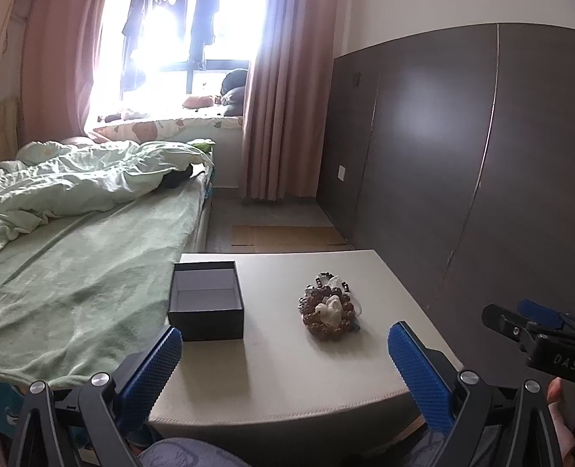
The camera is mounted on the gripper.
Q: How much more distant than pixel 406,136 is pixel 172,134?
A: 0.74m.
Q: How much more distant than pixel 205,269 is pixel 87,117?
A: 0.97m.
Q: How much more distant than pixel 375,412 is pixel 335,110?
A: 1.43m.
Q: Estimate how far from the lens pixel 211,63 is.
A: 2.27m.
